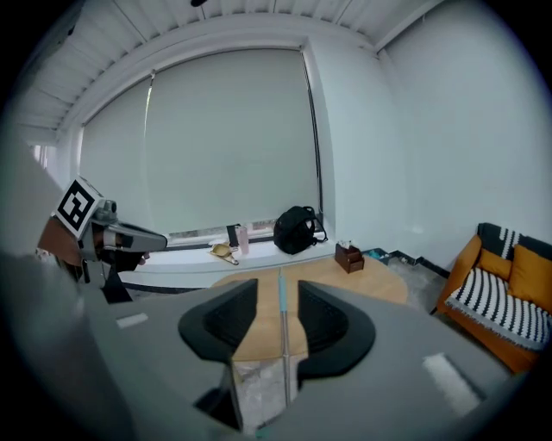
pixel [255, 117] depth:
98.1 centimetres
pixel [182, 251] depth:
121.8 centimetres
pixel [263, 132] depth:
102.6 centimetres
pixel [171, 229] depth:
110.3 centimetres
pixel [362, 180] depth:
98.2 centimetres
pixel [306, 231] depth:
100.5 centimetres
